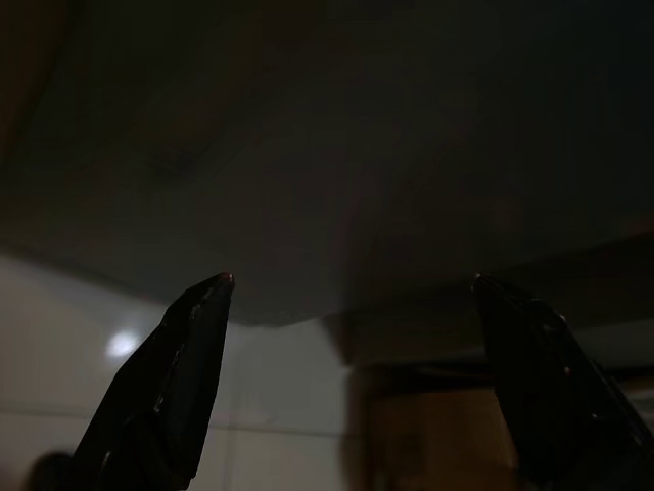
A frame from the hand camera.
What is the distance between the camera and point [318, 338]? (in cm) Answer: 93.5
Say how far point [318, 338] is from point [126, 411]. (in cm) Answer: 88.4
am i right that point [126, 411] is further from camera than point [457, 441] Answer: No.
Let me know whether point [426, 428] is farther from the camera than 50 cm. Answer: Yes.
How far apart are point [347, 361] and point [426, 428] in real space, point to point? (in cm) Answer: 22.9
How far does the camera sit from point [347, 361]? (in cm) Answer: 97.1
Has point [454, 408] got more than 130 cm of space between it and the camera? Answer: No.
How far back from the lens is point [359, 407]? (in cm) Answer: 96.3
